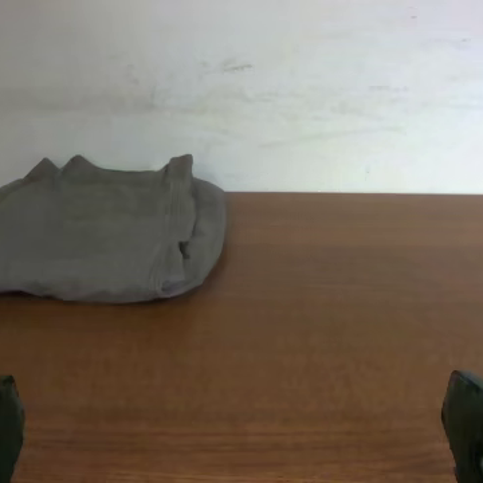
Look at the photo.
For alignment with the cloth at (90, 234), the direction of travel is left.
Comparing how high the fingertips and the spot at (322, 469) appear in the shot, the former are higher.
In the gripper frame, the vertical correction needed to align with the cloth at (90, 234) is 12.7cm down.
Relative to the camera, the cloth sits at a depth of 47.0cm.
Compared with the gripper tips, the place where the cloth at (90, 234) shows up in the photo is higher.
